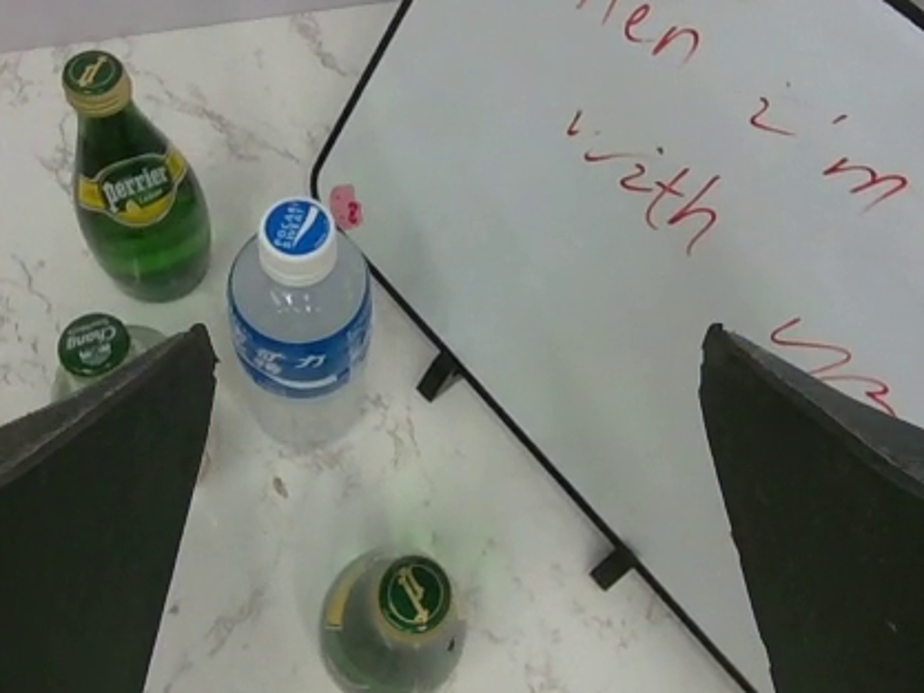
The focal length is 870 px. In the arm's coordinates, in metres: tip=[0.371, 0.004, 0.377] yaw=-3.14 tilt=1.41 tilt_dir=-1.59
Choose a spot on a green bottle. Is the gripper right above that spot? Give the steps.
Green bottle: pixel (391, 623)
Going straight down, the gripper lands at: (400, 554)
Offset right in the image ≈ -0.002 m
Offset up in the image ≈ -0.021 m
Image right, in the arm's axes = (cos(yaw), sin(yaw)) = (cos(-3.14), sin(-3.14)) = (-1.000, -0.002)
Image up, in the arm's axes = (-sin(yaw), cos(yaw)) = (0.002, -1.000)
Move = offset right * image right + offset up * image up = -0.002 * (-1.000, -0.002) + (-0.021) * (0.002, -1.000) = (0.002, 0.021) m
New position = tip + move = (0.371, 0.004) + (0.002, 0.021) = (0.373, 0.025) m
Length of the move = sqrt(0.002^2 + 0.021^2) = 0.021 m
Lined up (within 0.02 m)? 0.021 >= 0.02, so no
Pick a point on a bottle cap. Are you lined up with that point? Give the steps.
Bottle cap: pixel (298, 242)
Going straight down, the gripper lands at: (400, 554)
Offset right in the image ≈ -0.043 m
Offset up in the image ≈ 0.108 m
Image right, in the arm's axes = (cos(yaw), sin(yaw)) = (cos(-3.14), sin(-3.14)) = (-1.000, -0.002)
Image up, in the arm's axes = (-sin(yaw), cos(yaw)) = (0.002, -1.000)
Move = offset right * image right + offset up * image up = -0.043 * (-1.000, -0.002) + 0.108 * (0.002, -1.000) = (0.043, -0.108) m
New position = tip + move = (0.371, 0.004) + (0.043, -0.108) = (0.414, -0.104) m
Length of the move = sqrt(0.043^2 + (-0.108)^2) = 0.116 m
Lined up (within 0.02 m)? 0.116 >= 0.02, so no
